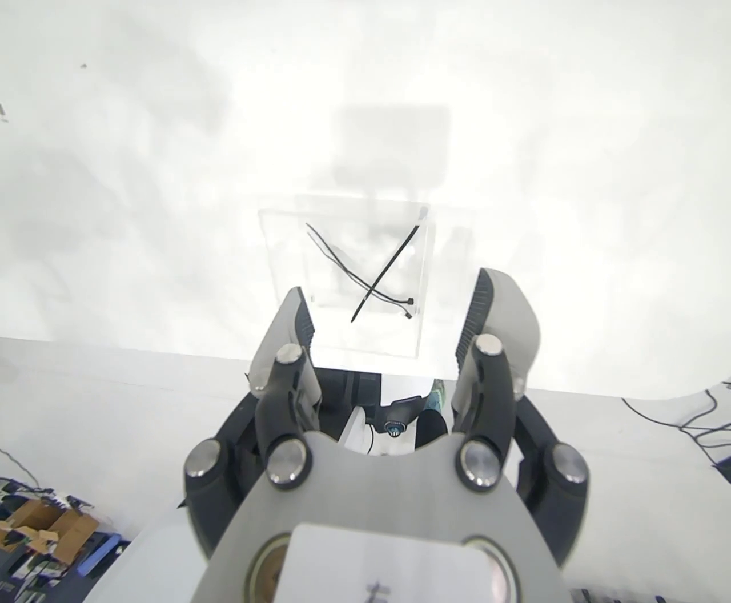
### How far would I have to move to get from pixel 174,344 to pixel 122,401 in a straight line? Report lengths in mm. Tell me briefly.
Measured in 3D, the distance from pixel 174,344 to pixel 122,401 is 2100 mm.

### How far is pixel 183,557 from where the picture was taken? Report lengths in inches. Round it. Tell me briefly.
From the lens, pixel 183,557 is about 11 in away.

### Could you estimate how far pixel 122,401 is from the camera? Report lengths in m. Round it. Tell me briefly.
Pixel 122,401 lies at roughly 1.60 m from the camera.

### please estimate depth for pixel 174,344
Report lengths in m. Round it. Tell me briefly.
The camera is separated from pixel 174,344 by 0.25 m.

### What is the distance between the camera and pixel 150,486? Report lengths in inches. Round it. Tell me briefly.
In this image, the depth of pixel 150,486 is roughly 86 in.

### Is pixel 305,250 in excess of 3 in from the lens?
Yep.

